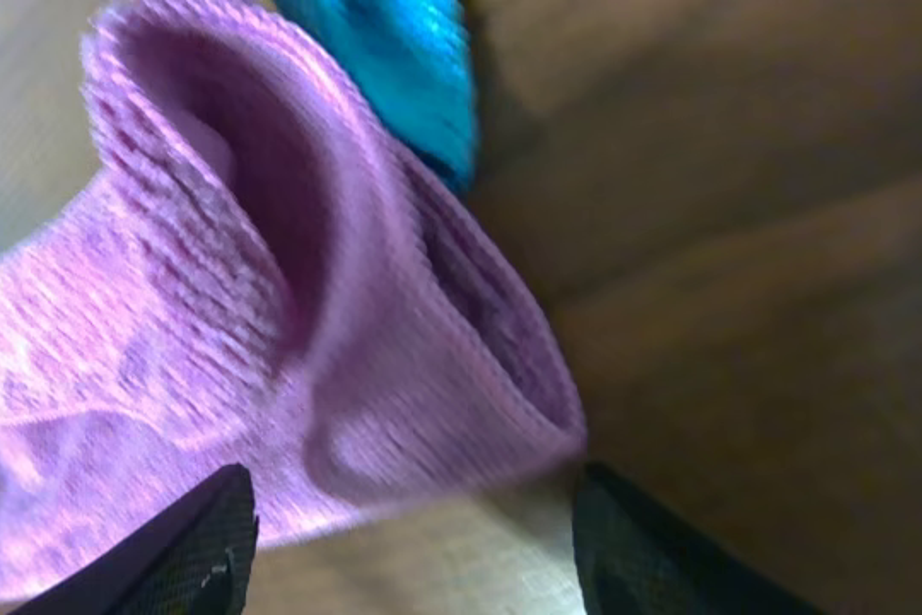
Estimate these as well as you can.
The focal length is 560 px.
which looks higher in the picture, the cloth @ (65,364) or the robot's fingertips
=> The cloth @ (65,364).
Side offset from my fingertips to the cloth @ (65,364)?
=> Left by 10.2 centimetres.
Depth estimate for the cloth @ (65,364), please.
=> About 16.4 centimetres.
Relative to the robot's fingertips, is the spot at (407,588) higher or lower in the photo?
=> Lower.
